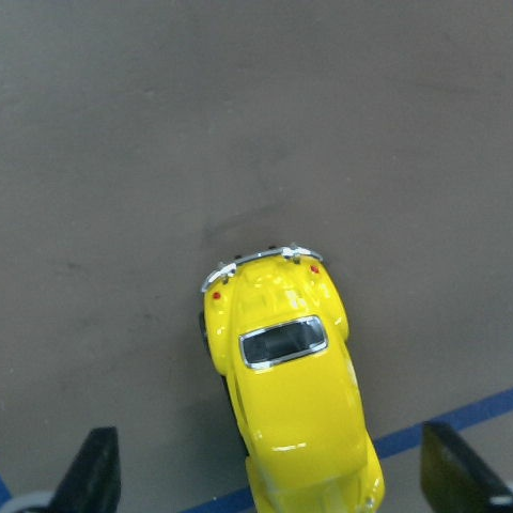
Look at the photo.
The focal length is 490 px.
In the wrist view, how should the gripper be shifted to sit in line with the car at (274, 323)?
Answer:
0.1 in to the right, then 1.5 in up
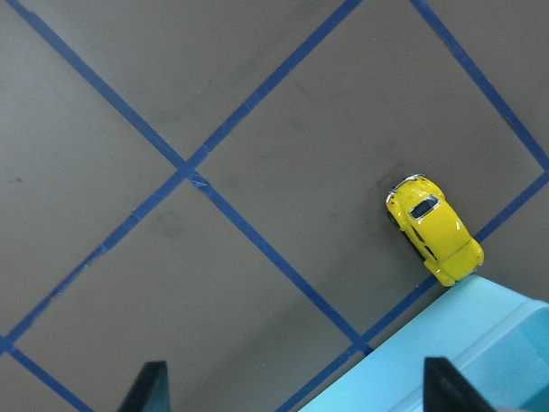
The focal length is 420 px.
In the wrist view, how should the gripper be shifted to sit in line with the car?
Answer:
4.7 in to the right, then 1.9 in up
